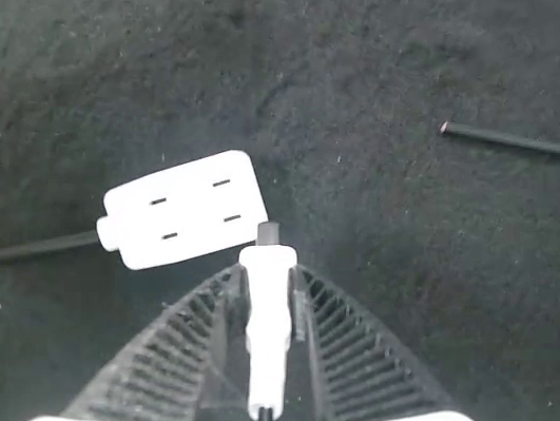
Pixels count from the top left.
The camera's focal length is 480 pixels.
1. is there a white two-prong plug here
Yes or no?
yes
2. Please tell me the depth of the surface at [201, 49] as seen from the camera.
18.2cm
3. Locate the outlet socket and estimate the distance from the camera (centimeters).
[179, 224], 16.2cm
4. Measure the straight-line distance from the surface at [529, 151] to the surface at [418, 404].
12.9cm
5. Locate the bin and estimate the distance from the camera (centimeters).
not in the image
